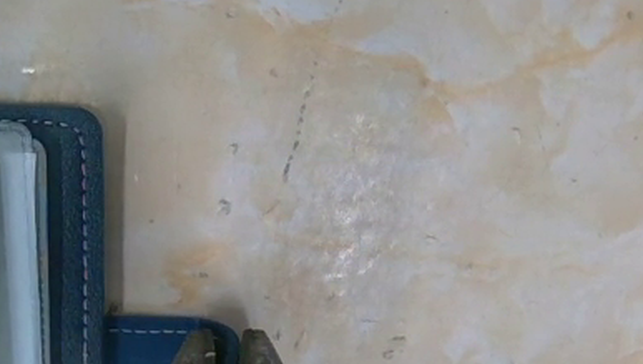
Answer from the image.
quick q: the spot at (195, 359) farther from cam than the spot at (392, 155)? True or false? Answer: false
How far is the spot at (294, 228) from me, looking through this camera? [millimeters] Reply in plain English. Answer: From the lens, the spot at (294, 228) is about 150mm away.
Camera distance of the spot at (489, 186)? [millimeters] Reply in plain English. Answer: The camera sees the spot at (489, 186) at a depth of 159mm.
Which is more close to camera, the spot at (220, 98) or the spot at (510, 288)? Reply in plain English. Answer: Of the spot at (220, 98) and the spot at (510, 288), the lower depth value goes to the spot at (220, 98).
How far does the spot at (107, 95) lie from the point of view of this shot? [millimeters] Reply in plain English. Answer: Along the camera's viewing axis, the spot at (107, 95) is 137mm out.
Say how far the spot at (107, 95) is from the spot at (294, 228). [millimeters] Reply in plain English. Answer: distance from the spot at (107, 95) to the spot at (294, 228) is roughly 46mm
